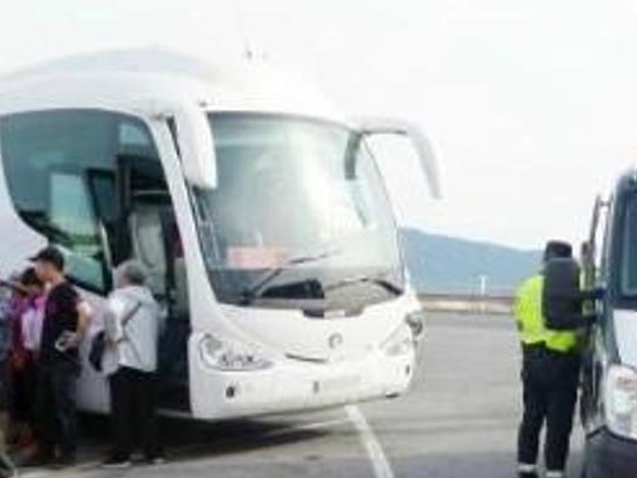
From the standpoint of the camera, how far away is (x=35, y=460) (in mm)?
12012

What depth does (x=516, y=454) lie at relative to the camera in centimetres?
1099

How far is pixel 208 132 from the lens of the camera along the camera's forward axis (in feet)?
37.7

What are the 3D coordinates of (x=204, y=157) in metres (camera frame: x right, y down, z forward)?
(-0.86, -0.62, 11.23)

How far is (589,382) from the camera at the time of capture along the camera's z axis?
311 inches

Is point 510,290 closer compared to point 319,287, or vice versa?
point 319,287

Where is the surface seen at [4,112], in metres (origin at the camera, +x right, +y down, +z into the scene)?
(-2.94, -1.18, 13.89)

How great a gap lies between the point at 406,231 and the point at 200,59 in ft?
8.27

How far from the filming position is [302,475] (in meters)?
11.0

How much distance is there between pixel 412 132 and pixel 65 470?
167 inches

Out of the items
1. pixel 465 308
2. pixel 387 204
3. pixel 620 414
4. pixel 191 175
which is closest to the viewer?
pixel 620 414

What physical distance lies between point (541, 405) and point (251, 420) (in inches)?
215

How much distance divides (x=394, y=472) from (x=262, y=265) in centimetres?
216

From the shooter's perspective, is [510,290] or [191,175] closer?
[191,175]

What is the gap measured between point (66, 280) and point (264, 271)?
5.54 ft

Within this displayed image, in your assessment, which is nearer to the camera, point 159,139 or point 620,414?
point 620,414

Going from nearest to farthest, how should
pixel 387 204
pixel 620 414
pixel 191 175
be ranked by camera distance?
pixel 620 414 < pixel 191 175 < pixel 387 204

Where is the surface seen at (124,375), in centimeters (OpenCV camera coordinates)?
(-152, 108, 1161)

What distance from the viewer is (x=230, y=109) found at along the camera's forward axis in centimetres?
1241

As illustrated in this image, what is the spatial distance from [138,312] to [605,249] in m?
4.80

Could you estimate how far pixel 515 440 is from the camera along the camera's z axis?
12288 mm

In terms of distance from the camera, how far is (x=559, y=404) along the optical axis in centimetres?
943

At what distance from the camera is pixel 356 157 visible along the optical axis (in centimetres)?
1323
